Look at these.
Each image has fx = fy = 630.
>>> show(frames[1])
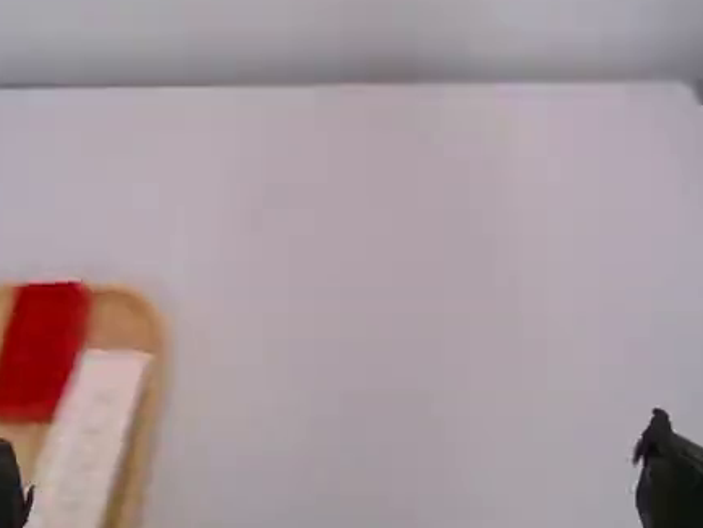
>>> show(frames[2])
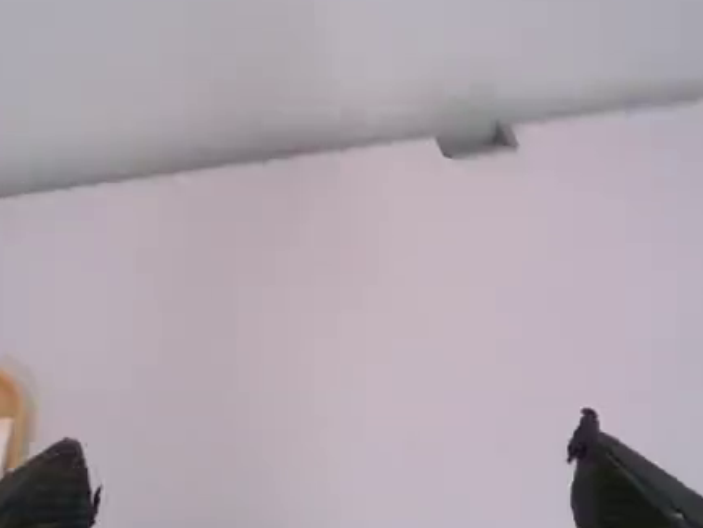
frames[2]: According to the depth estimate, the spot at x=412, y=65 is 506 mm from the camera.
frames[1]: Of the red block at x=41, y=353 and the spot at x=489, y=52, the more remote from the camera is the spot at x=489, y=52.
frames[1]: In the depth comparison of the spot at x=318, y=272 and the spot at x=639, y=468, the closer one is the spot at x=639, y=468.
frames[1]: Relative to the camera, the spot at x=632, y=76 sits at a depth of 444 mm.
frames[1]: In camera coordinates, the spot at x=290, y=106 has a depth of 410 mm.
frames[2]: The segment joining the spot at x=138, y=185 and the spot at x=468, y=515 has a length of 348 mm.
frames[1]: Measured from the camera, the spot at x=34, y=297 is 301 mm away.
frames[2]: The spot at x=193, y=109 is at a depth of 495 mm.
